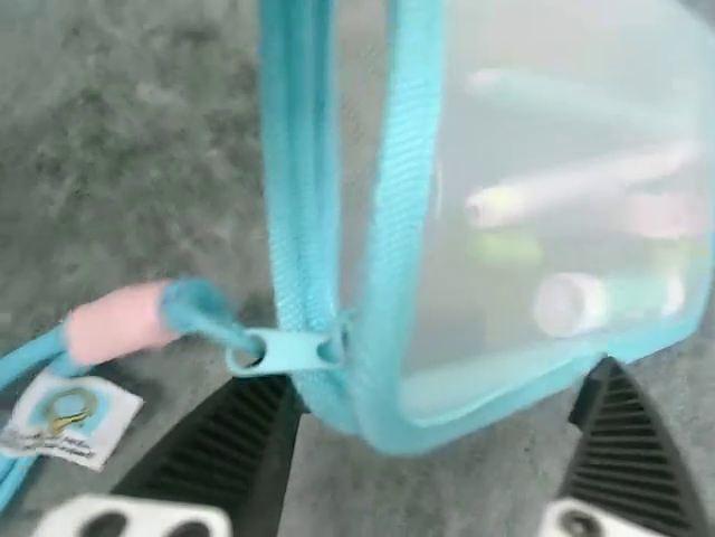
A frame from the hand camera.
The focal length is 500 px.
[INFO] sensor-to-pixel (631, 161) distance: 21.5 centimetres.
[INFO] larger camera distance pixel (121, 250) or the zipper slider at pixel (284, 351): Pixel (121, 250).
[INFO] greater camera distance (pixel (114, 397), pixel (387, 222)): Pixel (114, 397).
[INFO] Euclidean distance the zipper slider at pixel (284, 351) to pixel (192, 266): 7.3 centimetres.
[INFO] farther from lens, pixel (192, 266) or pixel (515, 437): Pixel (515, 437).
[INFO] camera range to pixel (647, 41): 22.2 centimetres.
